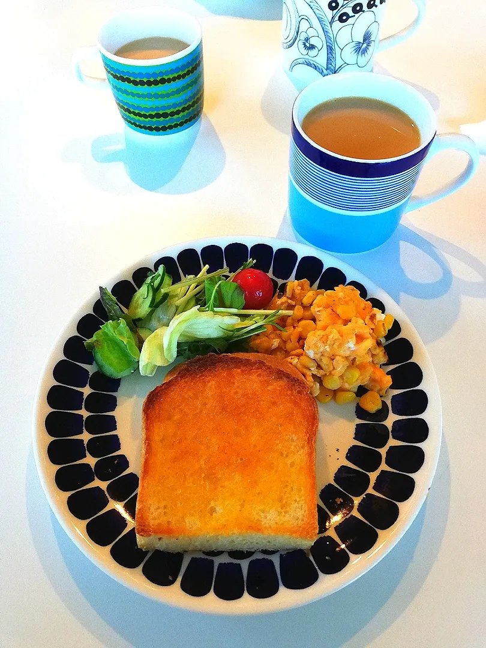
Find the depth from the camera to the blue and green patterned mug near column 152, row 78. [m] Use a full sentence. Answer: Seen from the camera, the blue and green patterned mug near column 152, row 78 lies at a depth of 0.49 m.
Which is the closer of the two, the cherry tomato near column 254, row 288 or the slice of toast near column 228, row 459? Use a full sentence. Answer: Looking at the cherry tomato near column 254, row 288 and the slice of toast near column 228, row 459, what sits nearer the lens is the slice of toast.
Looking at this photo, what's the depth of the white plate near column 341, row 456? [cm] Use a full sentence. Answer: The white plate near column 341, row 456 sits 40 cm from the camera.
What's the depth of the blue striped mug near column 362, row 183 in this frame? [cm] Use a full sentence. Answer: From the viewpoint of this photo, the blue striped mug near column 362, row 183 is 42 cm away.
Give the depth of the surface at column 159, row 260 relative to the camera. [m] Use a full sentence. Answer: The camera sees the surface at column 159, row 260 at a depth of 0.46 m.
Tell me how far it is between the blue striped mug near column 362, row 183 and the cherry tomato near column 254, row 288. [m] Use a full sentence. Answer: The distance from the blue striped mug near column 362, row 183 to the cherry tomato near column 254, row 288 is 0.10 m.
